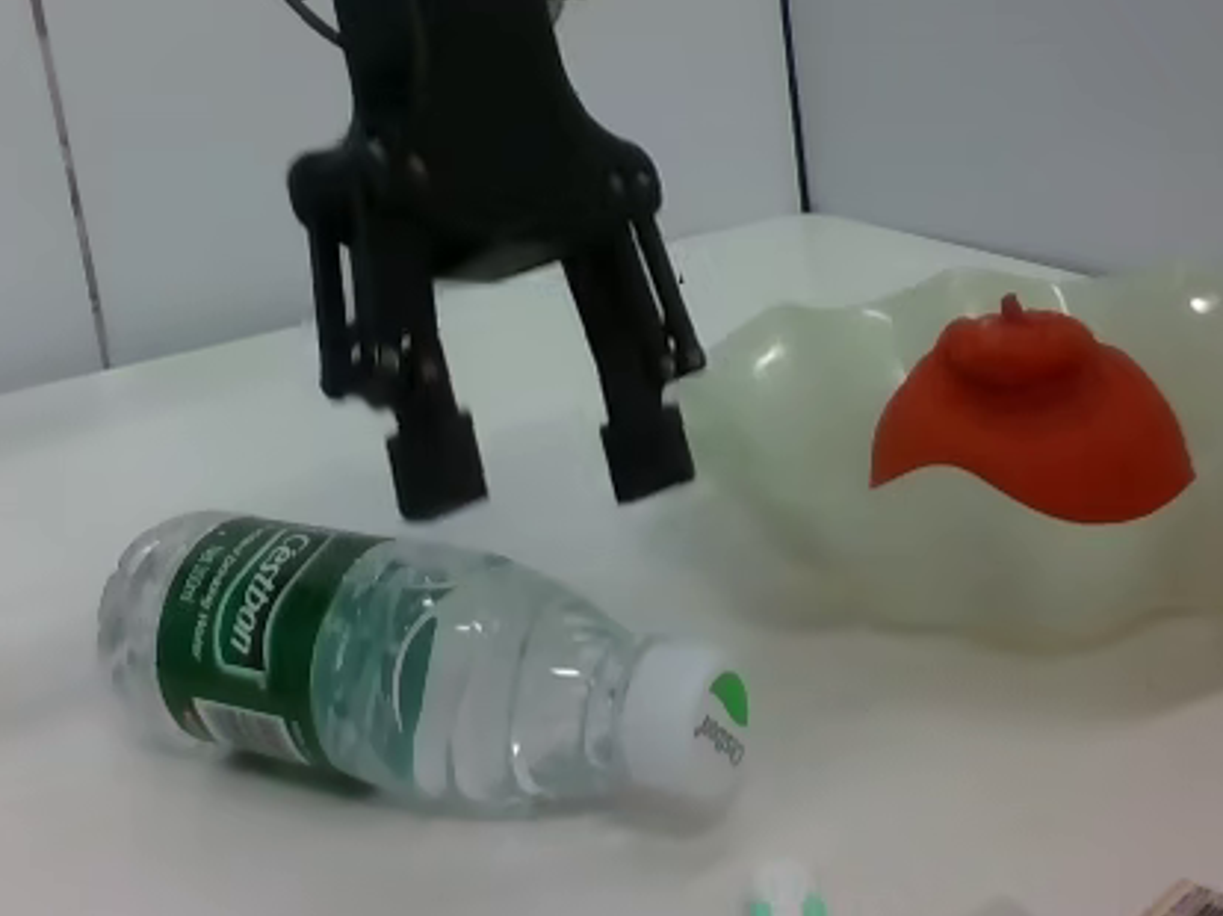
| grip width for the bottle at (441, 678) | 6.0 centimetres |
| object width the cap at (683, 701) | 2.9 centimetres |
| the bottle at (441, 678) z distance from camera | 42.1 centimetres |
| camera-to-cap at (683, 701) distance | 39.4 centimetres |
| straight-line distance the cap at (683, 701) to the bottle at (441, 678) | 6.1 centimetres |
